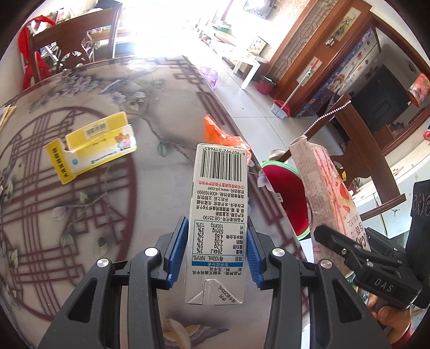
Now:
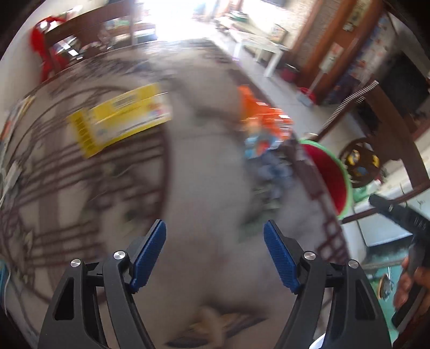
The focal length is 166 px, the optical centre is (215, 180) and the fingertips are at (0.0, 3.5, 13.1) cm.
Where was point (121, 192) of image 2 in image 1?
[94, 219]
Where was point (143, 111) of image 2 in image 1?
[113, 142]
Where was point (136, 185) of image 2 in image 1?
[107, 213]
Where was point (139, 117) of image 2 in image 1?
[109, 148]
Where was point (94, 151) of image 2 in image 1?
[68, 179]
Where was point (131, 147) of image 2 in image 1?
[101, 176]
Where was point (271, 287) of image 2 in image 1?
[230, 300]
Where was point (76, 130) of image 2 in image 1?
[53, 158]
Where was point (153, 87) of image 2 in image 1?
[123, 116]
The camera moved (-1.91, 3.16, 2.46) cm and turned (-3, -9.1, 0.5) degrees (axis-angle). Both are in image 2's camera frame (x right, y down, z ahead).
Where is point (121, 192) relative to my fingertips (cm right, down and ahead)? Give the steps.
Same point in image 1: (94, 219)
Lens distortion: too large to triangulate
Depth by eye ≈ 19.2 cm
Right of the camera ≈ -12.3 cm
Down from the camera ≈ 1.5 cm
From the fingertips = (right, down, depth) − fingertips = (-12.3, 1.5, 19.2) − (0.0, 3.5, 13.1) = (-12.3, -2.0, 6.1) cm
Between the fingers? no
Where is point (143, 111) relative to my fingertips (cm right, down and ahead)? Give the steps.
Same point in image 1: (113, 142)
Lens distortion: too large to triangulate
Depth by eye ≈ 20.8 cm
Right of the camera ≈ -10.3 cm
Down from the camera ≈ -10.1 cm
From the fingertips = (right, down, depth) − fingertips = (-10.3, -10.1, 20.8) − (0.0, 3.5, 13.1) = (-10.3, -13.6, 7.7) cm
Between the fingers? no
